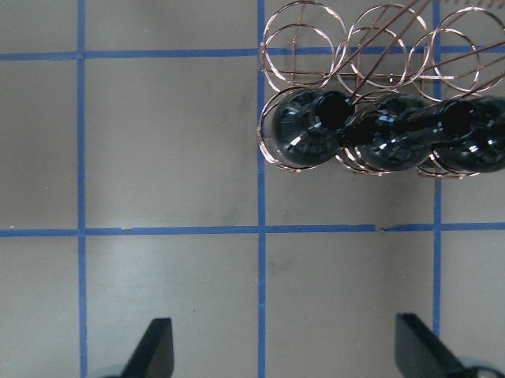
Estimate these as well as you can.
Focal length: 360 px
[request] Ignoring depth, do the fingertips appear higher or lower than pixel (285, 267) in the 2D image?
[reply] lower
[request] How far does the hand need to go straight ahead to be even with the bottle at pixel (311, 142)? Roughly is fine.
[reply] 16 centimeters
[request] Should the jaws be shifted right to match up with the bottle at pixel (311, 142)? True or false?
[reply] true
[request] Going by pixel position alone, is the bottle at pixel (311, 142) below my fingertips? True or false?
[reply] false
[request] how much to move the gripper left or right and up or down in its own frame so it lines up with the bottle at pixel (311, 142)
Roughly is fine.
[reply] right: 4 centimeters, up: 8 centimeters
